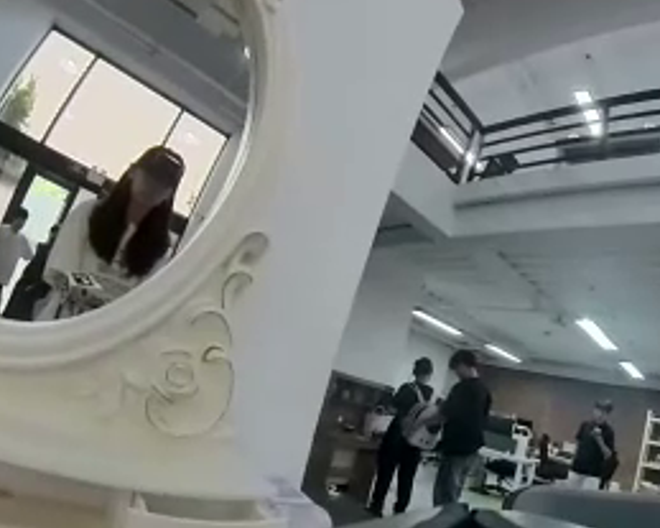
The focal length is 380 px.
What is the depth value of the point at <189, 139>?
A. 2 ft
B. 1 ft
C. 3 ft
A.
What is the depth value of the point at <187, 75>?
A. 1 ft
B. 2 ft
B.
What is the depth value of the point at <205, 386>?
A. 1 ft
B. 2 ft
B.
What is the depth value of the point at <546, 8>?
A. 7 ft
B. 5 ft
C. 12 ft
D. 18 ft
C.
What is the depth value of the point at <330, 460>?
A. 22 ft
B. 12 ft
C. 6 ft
B.
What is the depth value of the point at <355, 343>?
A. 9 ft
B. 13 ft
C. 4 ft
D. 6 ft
B.
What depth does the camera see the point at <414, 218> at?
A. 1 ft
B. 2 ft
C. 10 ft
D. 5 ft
C.
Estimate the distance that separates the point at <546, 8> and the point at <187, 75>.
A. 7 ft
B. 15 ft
B.
